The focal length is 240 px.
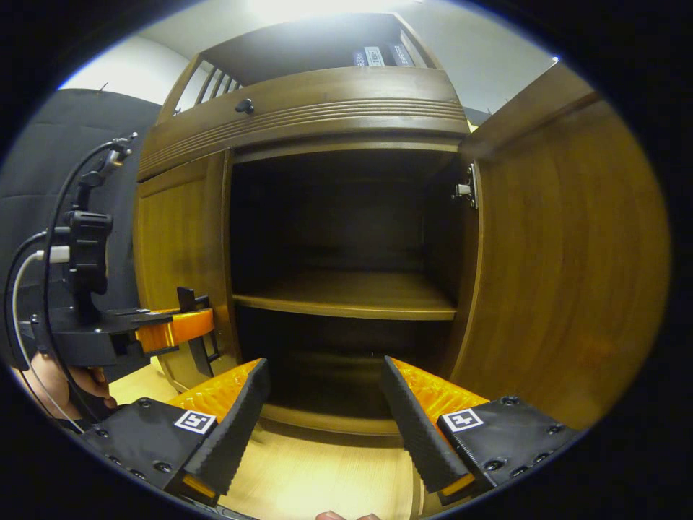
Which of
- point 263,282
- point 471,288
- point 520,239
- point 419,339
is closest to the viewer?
point 520,239

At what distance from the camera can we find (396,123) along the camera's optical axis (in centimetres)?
21.7

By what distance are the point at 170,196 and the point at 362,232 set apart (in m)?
0.454

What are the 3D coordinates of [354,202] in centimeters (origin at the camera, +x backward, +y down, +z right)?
(-59.0, -17.1, 2.4)

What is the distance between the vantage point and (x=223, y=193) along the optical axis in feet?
0.767

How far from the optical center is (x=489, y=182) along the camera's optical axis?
0.572 feet

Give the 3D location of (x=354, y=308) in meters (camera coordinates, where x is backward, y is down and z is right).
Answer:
(-0.273, 0.065, 0.010)

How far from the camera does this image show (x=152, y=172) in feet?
0.903

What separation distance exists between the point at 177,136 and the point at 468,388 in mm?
584

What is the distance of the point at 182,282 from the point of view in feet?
0.880

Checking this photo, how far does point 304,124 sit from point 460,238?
0.814 ft

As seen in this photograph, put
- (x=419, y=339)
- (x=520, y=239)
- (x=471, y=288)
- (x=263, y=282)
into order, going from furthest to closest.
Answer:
1. (x=419, y=339)
2. (x=263, y=282)
3. (x=471, y=288)
4. (x=520, y=239)

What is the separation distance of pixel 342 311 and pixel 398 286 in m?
0.152

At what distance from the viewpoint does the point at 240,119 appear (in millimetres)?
243

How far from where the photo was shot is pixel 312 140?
0.242 metres

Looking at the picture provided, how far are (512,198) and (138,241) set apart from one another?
0.522 metres

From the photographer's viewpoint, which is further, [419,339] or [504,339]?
[419,339]

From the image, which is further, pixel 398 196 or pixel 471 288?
pixel 398 196

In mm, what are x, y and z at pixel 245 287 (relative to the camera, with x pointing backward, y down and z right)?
(-354, 52, -166)

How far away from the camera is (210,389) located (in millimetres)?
89

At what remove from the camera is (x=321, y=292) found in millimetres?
340

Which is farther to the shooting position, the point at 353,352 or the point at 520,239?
the point at 353,352

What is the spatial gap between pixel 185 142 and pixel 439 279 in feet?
1.664
